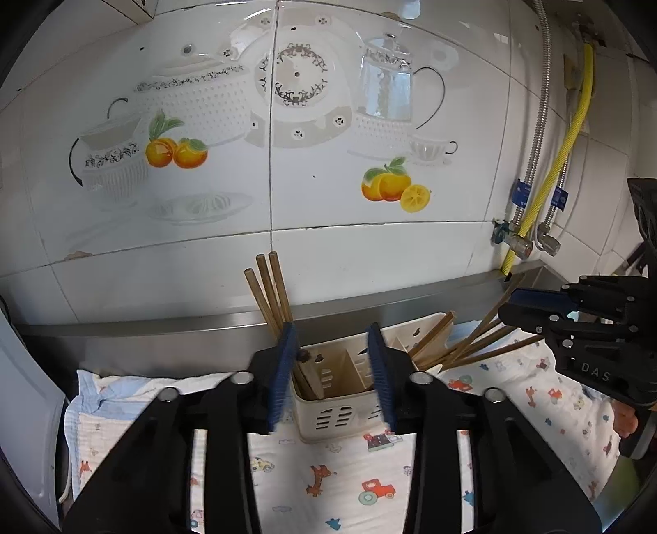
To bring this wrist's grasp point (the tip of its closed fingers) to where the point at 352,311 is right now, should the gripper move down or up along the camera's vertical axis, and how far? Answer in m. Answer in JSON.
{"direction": "down", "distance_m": 0.027}

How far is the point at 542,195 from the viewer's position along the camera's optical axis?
330 millimetres

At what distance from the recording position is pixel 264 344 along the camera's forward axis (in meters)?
0.32

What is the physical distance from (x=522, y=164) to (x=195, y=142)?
1.569 feet

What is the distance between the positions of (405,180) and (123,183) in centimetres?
31.5

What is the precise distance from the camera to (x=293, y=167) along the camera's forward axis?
0.24m

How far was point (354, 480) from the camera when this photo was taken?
225mm

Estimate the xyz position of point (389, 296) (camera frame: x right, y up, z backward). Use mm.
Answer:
(85, -46, -361)

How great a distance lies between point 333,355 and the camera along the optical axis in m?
0.26

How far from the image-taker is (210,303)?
0.954 ft

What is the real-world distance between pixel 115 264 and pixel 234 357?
0.658 ft

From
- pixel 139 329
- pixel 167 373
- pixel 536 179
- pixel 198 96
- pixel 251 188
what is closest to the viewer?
pixel 198 96

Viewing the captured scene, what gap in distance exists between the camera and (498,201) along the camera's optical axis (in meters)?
0.35

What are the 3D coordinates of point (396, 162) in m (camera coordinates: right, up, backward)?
(0.074, 0.118, -0.264)

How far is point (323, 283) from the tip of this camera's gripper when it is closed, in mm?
197

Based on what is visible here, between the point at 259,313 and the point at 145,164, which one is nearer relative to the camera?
the point at 145,164

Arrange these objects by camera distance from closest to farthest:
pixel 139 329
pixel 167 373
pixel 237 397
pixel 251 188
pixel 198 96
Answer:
pixel 237 397 < pixel 198 96 < pixel 251 188 < pixel 139 329 < pixel 167 373

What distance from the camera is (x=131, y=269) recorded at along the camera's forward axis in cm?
23.1

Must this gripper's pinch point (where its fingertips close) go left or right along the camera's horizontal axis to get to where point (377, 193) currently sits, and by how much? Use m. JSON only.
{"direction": "right", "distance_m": 0.053}

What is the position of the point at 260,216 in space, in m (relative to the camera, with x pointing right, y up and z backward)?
(-0.074, 0.051, -0.254)

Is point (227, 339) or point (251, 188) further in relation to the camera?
point (227, 339)

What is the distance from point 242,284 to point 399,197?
0.22 meters

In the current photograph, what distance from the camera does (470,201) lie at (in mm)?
329

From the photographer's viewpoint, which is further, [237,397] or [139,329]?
[139,329]

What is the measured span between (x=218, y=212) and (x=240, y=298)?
116mm

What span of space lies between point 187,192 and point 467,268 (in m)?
0.44

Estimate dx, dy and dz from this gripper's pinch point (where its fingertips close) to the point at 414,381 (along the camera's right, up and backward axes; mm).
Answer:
(30, -6, 51)
